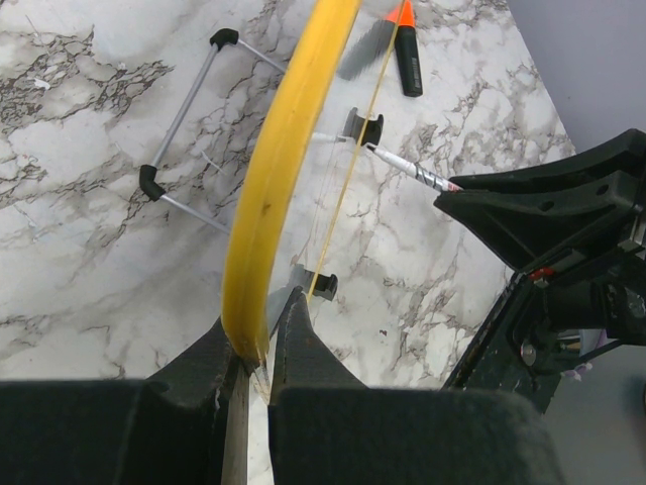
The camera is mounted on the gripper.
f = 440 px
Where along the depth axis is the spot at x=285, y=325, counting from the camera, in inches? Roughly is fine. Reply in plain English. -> The distance from the camera to the spot at x=285, y=325 is 4 inches.
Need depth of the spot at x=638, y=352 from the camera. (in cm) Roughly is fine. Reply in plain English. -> The camera is separated from the spot at x=638, y=352 by 73 centimeters.
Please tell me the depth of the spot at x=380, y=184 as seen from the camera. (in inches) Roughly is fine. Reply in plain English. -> The spot at x=380, y=184 has a depth from the camera of 17 inches.
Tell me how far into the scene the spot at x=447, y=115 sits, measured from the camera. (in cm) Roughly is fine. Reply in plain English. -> The camera sees the spot at x=447, y=115 at a depth of 53 centimeters.
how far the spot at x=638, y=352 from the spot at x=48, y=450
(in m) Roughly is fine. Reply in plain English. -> Taking depth into account, the spot at x=638, y=352 and the spot at x=48, y=450 are 0.89 meters apart.
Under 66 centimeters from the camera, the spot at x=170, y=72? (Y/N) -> Y
